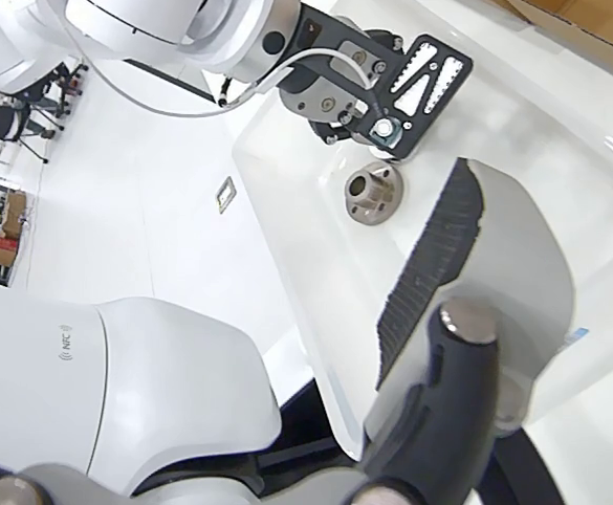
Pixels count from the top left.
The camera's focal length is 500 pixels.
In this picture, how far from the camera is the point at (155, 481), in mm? 451 millimetres
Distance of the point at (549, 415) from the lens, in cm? 32.4 centimetres
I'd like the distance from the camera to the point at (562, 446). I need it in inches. 12.4 inches
